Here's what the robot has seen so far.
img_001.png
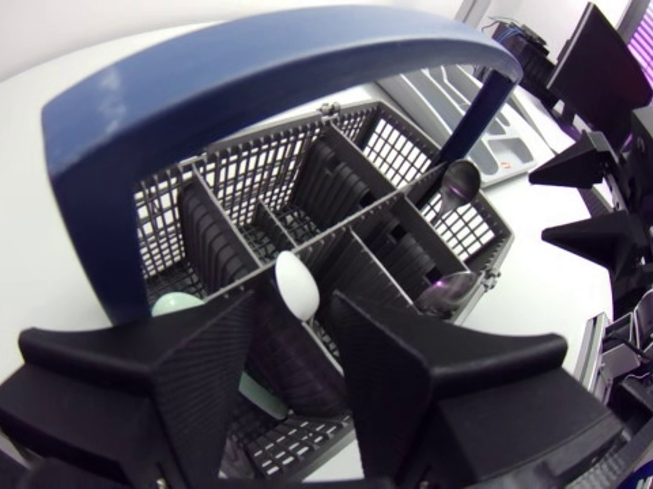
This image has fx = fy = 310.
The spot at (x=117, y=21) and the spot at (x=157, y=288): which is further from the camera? the spot at (x=117, y=21)
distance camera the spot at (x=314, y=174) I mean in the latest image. 22.5 centimetres
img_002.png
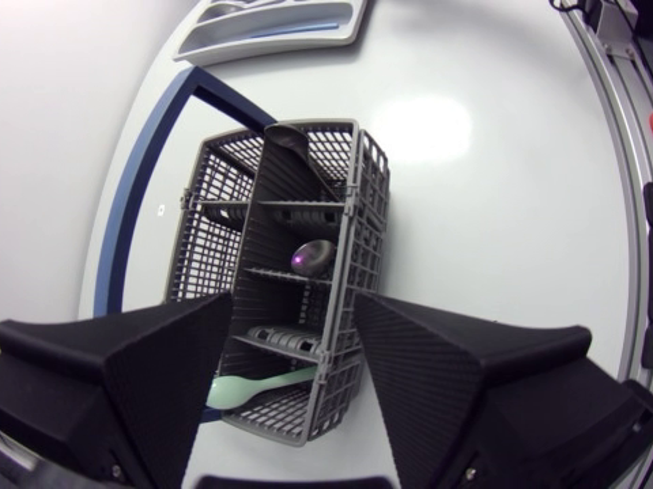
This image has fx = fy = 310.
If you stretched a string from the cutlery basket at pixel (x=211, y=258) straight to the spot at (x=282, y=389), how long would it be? 13.8 centimetres
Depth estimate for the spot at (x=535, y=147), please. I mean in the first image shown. 64.7 centimetres
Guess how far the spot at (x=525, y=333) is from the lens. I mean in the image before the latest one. 31.0 centimetres
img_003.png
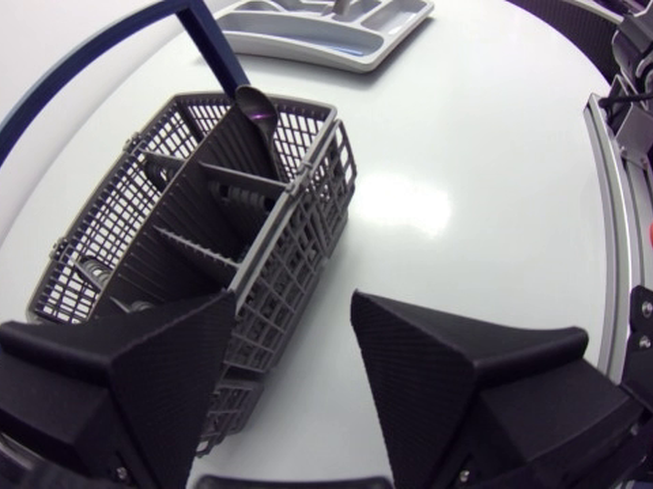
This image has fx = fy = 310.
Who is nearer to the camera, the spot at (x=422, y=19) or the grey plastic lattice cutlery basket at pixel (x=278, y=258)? the grey plastic lattice cutlery basket at pixel (x=278, y=258)
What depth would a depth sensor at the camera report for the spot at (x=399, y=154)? 29.7 centimetres
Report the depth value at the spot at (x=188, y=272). 19.4 centimetres
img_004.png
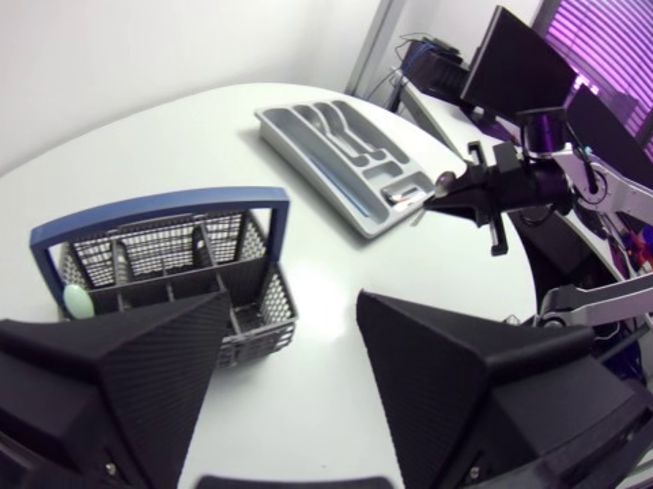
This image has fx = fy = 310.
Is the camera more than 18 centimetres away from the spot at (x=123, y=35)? yep
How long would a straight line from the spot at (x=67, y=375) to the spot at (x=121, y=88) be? 70.0 centimetres
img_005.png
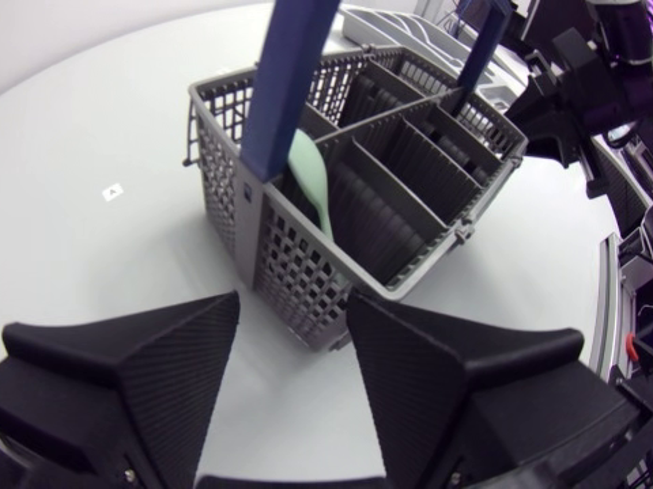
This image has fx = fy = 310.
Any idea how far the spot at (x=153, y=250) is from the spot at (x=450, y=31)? 155.9 centimetres
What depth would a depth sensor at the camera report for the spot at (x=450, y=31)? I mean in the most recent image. 113.1 centimetres
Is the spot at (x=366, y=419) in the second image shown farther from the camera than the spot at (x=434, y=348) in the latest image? yep
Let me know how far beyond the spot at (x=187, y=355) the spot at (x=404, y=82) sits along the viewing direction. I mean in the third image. 28.3 centimetres
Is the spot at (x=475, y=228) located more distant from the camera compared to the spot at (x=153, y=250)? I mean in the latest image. yep
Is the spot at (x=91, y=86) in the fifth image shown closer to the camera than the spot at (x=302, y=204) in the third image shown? nope
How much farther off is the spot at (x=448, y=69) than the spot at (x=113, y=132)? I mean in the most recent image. 19.7 centimetres
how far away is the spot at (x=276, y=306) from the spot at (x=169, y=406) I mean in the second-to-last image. 26.9 centimetres
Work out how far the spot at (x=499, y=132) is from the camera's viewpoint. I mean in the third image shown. 29.3 centimetres
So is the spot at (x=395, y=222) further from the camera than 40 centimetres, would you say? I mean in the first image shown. nope
